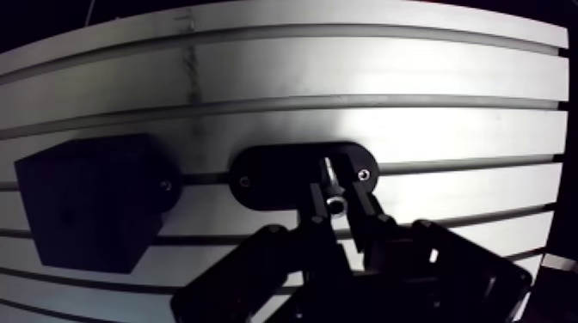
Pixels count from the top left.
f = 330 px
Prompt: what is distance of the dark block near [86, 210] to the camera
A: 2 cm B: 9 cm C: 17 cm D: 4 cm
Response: C

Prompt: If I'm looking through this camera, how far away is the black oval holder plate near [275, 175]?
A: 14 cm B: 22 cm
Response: B

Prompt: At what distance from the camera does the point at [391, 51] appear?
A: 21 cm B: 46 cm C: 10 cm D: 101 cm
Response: A

